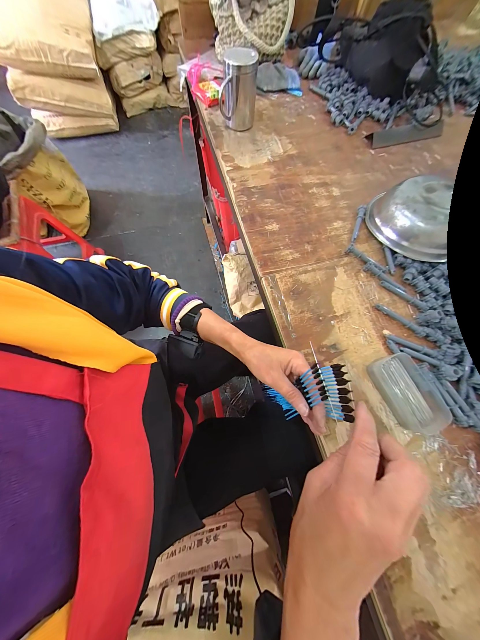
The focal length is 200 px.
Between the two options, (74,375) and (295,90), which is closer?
(74,375)

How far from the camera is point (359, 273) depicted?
425 mm

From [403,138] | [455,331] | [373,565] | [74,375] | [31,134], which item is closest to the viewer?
[373,565]

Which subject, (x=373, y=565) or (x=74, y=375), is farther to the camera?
(x=74, y=375)

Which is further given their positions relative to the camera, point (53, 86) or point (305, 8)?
point (53, 86)

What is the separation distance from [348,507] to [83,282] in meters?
0.33

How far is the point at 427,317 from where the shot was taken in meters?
0.38

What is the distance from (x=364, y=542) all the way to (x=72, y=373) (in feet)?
0.86

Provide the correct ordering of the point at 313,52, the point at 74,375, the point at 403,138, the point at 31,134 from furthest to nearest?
1. the point at 31,134
2. the point at 313,52
3. the point at 403,138
4. the point at 74,375

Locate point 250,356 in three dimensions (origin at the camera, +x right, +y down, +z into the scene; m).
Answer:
(0.015, 0.054, 0.293)

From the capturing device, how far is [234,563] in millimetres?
538

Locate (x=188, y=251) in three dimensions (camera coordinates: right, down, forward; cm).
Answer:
(-34.2, -45.7, 134.2)

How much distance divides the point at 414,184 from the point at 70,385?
661mm

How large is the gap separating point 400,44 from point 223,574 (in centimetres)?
142.3

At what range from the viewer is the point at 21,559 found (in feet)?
0.39

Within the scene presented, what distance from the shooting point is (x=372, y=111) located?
587 millimetres

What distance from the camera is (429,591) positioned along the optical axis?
274 millimetres

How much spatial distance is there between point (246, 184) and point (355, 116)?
1.393ft

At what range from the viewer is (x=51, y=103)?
61.98 inches

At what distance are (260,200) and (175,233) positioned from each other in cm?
113.0

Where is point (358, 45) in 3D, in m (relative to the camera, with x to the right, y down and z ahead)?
(0.332, -0.767, 0.564)

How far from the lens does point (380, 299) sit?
1.350 ft

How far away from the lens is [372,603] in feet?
0.89
